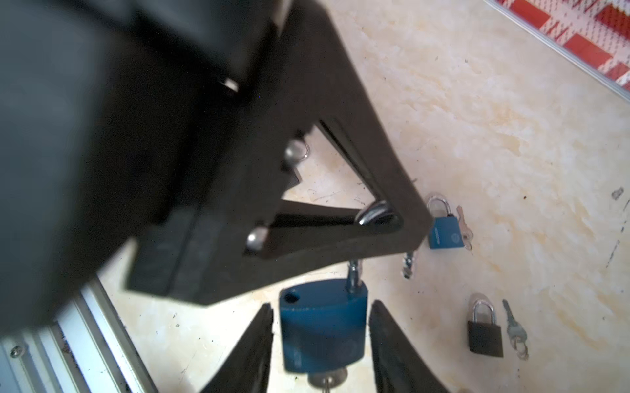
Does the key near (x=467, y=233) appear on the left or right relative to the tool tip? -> right
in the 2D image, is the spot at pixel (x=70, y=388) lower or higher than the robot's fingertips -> lower
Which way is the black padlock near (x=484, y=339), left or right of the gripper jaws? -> right
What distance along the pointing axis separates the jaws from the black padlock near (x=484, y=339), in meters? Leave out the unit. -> 0.079
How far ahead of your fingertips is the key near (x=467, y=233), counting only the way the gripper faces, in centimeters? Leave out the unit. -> 15.9
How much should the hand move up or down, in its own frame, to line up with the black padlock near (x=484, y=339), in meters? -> down: 0.148
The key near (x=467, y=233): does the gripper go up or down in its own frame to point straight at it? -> down
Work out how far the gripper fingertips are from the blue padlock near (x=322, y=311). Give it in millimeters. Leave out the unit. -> 15
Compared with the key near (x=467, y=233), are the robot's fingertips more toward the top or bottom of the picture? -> bottom
